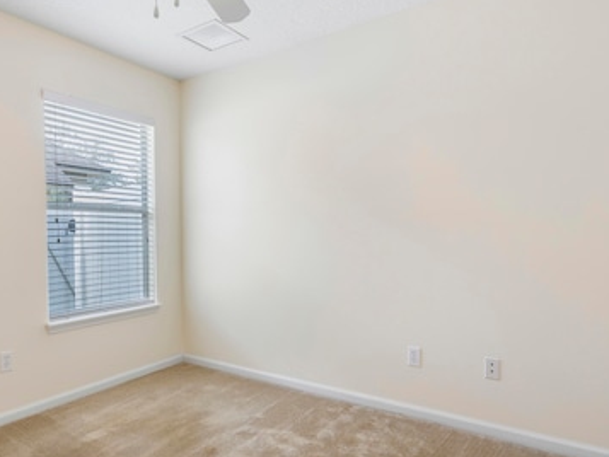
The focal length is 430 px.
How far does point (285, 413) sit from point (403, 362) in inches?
33.0

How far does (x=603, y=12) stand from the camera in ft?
7.62

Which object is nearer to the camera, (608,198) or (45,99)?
(608,198)

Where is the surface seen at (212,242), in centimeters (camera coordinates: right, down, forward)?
(-82, 13, 367)

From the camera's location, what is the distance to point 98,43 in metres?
3.01

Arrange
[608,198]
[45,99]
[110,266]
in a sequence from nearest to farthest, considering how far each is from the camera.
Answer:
[608,198] < [45,99] < [110,266]

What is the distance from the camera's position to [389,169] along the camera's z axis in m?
2.88

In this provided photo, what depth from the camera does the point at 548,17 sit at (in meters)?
2.45

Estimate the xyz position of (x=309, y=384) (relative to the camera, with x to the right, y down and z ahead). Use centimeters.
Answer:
(2, 116, 318)

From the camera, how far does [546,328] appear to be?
2444 mm

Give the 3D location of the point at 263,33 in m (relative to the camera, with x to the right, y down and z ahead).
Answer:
(-0.31, -1.35, 3.00)

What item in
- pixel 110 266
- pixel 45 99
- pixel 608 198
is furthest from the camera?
pixel 110 266

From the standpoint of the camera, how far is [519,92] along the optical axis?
2506 mm

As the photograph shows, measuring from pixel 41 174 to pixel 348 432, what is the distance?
101 inches

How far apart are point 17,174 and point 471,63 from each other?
9.43 feet

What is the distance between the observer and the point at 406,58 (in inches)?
111

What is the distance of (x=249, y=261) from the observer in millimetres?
3471

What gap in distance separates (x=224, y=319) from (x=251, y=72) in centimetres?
205

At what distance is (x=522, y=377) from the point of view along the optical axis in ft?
8.20

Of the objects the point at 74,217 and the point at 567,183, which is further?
the point at 74,217

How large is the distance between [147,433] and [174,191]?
2.06 metres

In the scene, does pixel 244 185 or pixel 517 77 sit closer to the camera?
pixel 517 77

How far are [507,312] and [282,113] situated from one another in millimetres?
2021
